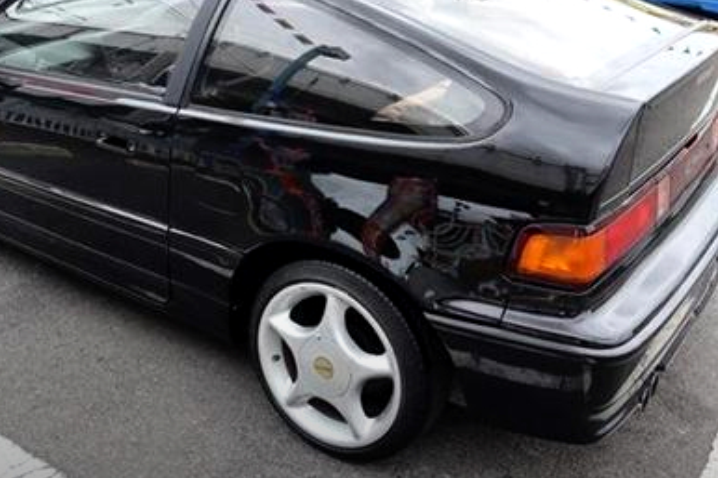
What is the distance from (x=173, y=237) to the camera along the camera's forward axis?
2705 millimetres

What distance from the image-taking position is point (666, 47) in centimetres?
263

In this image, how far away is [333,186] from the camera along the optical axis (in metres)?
2.29

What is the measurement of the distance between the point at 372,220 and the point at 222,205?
0.53 metres

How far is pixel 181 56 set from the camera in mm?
2620

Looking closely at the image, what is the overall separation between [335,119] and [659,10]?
1491 mm

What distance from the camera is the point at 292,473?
252 centimetres

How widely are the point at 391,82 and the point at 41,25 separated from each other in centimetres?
161

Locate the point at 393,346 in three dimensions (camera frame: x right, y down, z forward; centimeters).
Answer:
(9, 29, 231)

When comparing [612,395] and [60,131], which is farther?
[60,131]

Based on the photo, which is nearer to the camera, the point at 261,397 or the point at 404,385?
the point at 404,385

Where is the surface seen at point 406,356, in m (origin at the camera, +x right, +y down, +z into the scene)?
(0.13, 0.31, 2.30)

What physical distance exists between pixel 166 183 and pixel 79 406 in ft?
2.59

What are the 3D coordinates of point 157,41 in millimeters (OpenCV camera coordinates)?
(-668, -652, 2776)

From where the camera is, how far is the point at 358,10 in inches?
93.4

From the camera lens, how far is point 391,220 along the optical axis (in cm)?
222

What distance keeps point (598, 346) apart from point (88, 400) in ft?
5.43

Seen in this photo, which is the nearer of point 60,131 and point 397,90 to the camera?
point 397,90

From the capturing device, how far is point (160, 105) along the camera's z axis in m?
2.62

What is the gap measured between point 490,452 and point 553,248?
33.6 inches

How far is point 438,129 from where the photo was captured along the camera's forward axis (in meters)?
2.18
